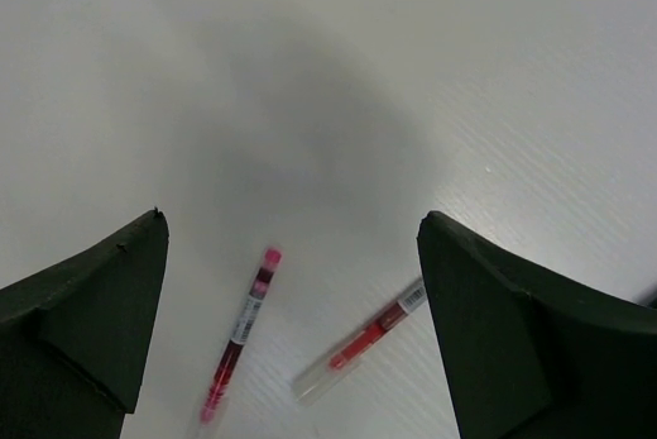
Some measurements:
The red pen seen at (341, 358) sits 175 mm from the gripper's fingertips.
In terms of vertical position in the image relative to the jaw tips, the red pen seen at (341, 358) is further down.
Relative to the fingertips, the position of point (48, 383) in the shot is lower.
